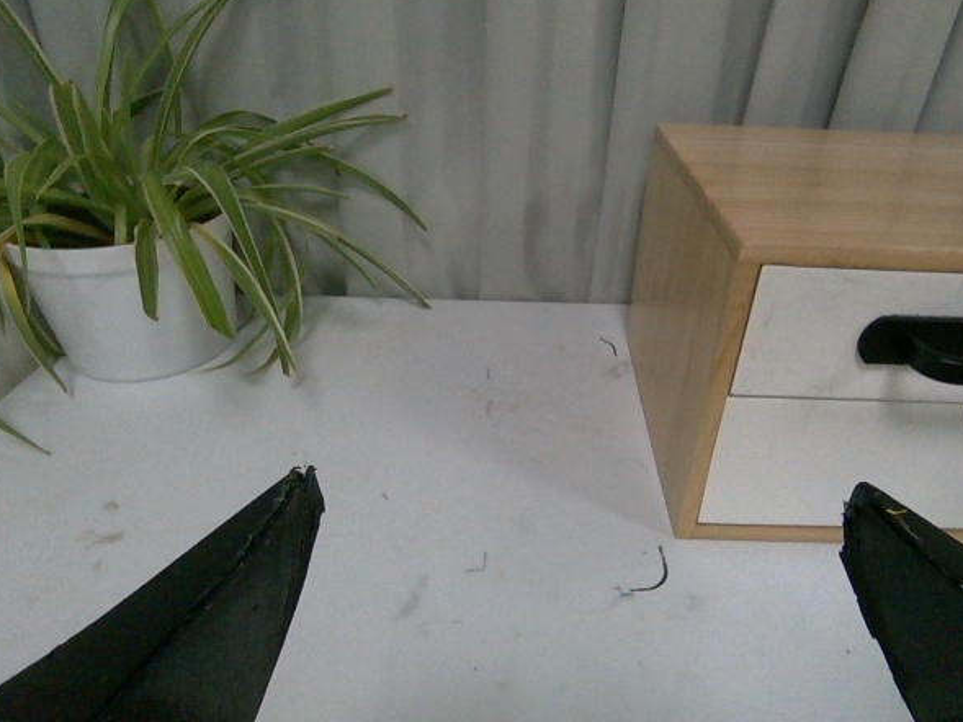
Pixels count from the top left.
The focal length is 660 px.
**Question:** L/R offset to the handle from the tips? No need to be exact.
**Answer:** right by 216 millimetres

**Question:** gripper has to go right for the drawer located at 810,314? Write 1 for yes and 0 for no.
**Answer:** 1

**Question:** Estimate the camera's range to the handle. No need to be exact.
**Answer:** about 329 millimetres

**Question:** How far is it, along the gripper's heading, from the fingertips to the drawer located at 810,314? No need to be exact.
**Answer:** about 220 millimetres

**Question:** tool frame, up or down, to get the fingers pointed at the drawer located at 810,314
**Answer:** down

